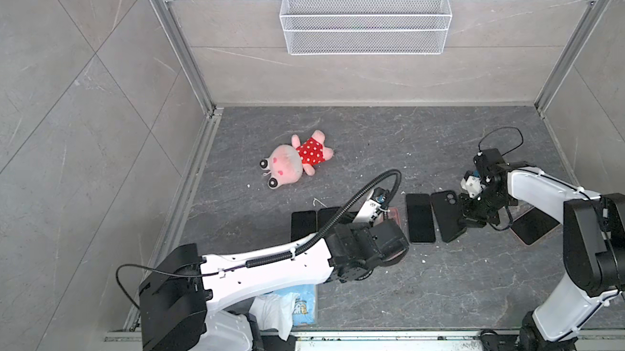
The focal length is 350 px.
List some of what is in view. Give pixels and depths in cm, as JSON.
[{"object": "white wire basket", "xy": [375, 27], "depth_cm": 102.6}]
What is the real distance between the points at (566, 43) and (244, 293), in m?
1.126
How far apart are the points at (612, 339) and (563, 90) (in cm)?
74.5
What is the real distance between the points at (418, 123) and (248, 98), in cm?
60.6
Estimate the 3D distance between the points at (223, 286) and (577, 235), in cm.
48.5
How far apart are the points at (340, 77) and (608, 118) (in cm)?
79.9
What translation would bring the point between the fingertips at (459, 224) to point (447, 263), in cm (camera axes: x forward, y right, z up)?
-5.0, -4.6, -8.5
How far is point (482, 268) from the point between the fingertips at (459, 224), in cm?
11.7
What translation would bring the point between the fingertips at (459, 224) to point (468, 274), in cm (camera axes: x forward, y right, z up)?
-6.4, 0.3, -10.6
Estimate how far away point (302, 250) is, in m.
0.509
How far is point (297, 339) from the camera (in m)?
0.777
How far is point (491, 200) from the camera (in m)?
0.787
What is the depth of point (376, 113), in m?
1.216
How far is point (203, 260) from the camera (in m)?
0.446
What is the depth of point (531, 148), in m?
1.126
